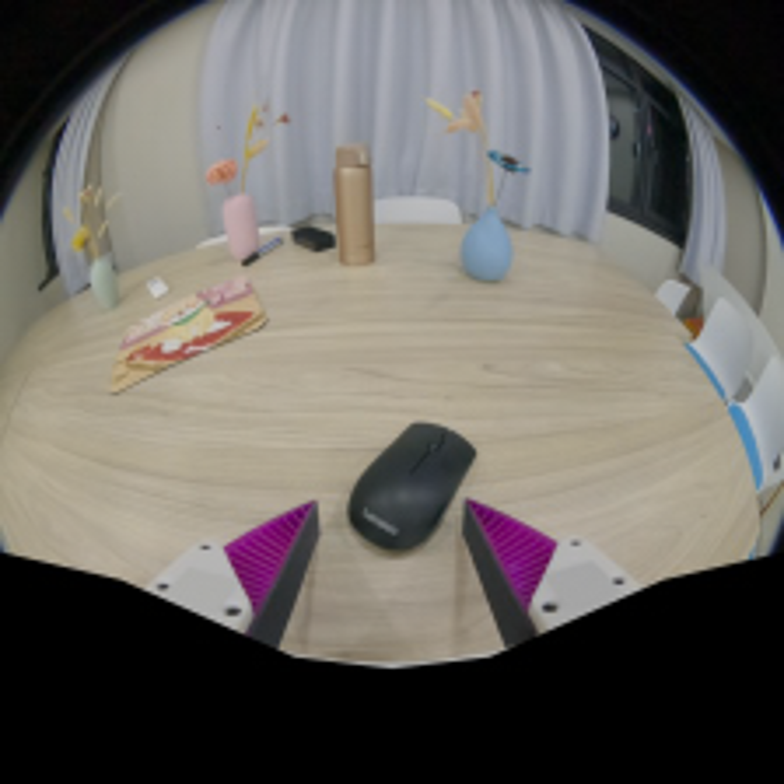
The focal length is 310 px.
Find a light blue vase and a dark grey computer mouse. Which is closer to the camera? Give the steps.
Light blue vase: pixel (484, 250), depth ≈ 41.5 cm
Dark grey computer mouse: pixel (407, 491), depth ≈ 18.4 cm
Depths: 18.4 < 41.5
Closer: dark grey computer mouse
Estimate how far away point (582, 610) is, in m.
0.053
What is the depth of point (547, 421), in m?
0.264
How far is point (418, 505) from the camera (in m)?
0.180
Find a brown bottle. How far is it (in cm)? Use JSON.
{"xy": [351, 162], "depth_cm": 36.9}
